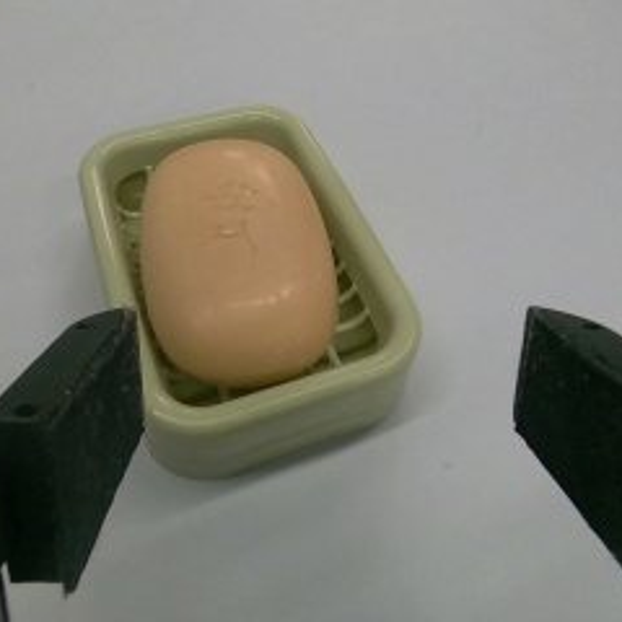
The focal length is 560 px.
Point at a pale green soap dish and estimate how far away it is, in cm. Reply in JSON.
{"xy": [218, 431], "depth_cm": 14.3}
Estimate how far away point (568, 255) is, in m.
0.21
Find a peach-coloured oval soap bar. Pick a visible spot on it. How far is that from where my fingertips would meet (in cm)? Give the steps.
Where the fingertips would meet: at (320, 343), depth: about 11.2 cm
Peach-coloured oval soap bar: at (237, 263), depth: about 15.7 cm
Forward = object depth - fingertip depth = 15.7 - 11.2 = 4.5 cm
Right of the fingertips: about -1.9 cm
Down from the fingertips: about -2.0 cm
Total distance = sqrt(forward^2 + right^2 + down^2) = sqrt(4.5^2 + (-1.9)^2 + (-2.0)^2) = 5.3 cm
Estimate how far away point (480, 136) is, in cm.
25.5
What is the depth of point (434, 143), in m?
0.25
